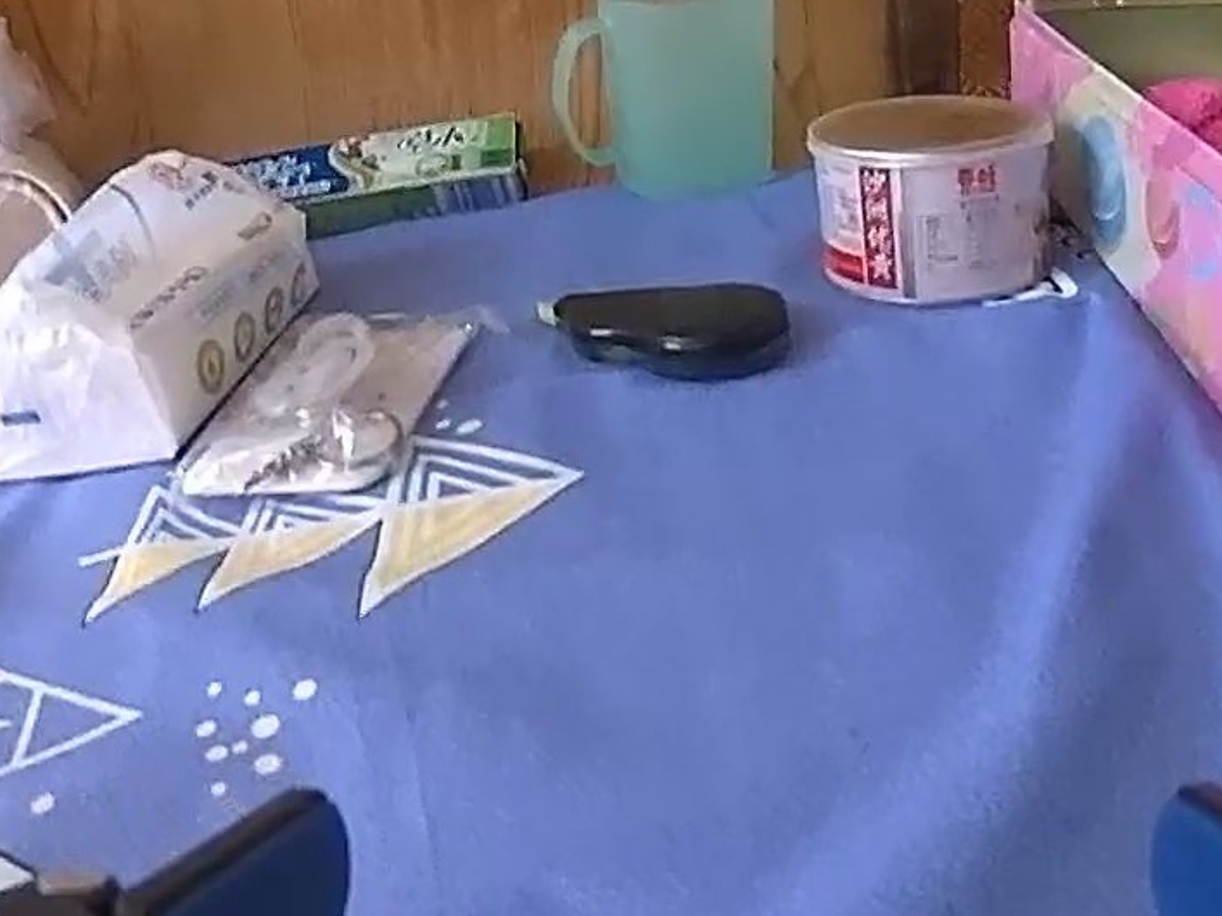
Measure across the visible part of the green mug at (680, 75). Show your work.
Physical size ≈ 10.0 cm
Endpoints: (552, 75), (775, 75)
Apparent size = 775 - 552 = 223 px
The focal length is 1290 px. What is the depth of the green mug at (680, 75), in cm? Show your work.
Depth = focal length × physical size / apparent size = 1290 × 10.0 / 223 = 57.8 cm
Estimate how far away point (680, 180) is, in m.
0.57
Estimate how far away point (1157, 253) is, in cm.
38.2
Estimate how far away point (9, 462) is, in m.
0.38
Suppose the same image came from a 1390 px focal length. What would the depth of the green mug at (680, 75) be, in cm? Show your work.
Depth = focal length × physical size / apparent size = 1390 × 10.0 / 223 = 62.3 cm
